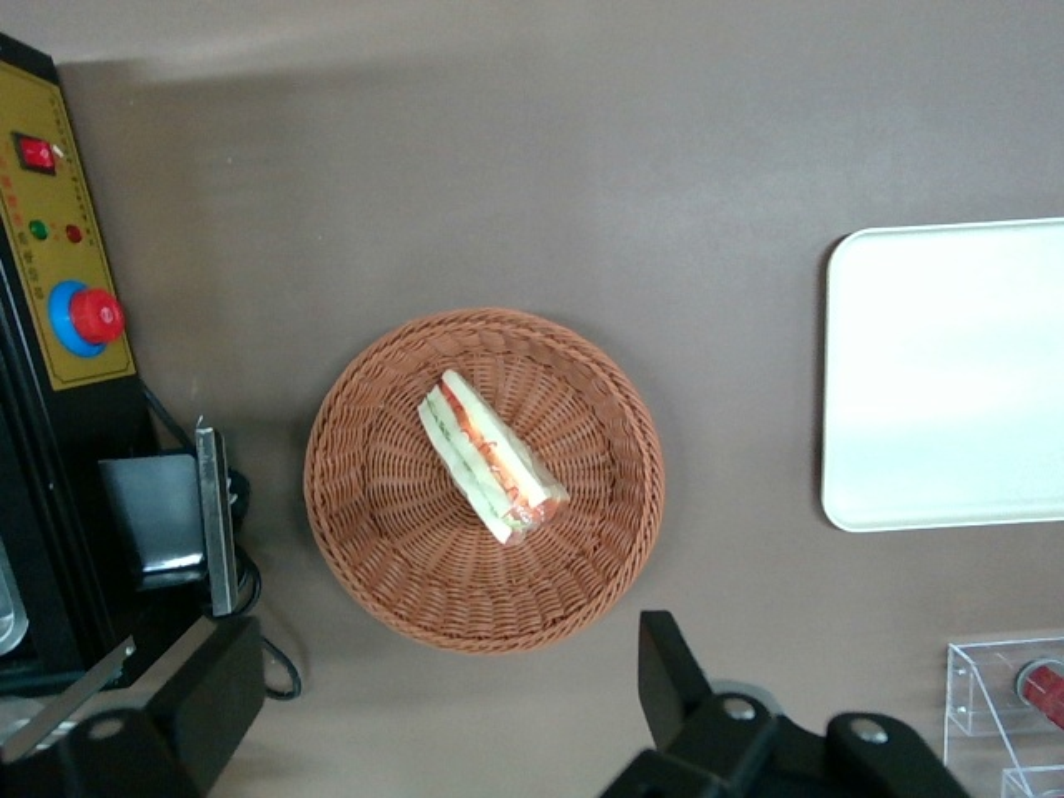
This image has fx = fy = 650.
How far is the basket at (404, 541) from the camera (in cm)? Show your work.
True span ≈ 29.1 cm
Opposite edges: (305, 481), (662, 481)
Span in the image = 662 - 305 = 357 px
Depth = focal length · true span / span in the image = 650 · 29.1 / 357 = 53.0 cm
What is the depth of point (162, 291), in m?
0.554
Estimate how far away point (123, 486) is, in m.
0.504
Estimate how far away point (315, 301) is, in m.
0.555
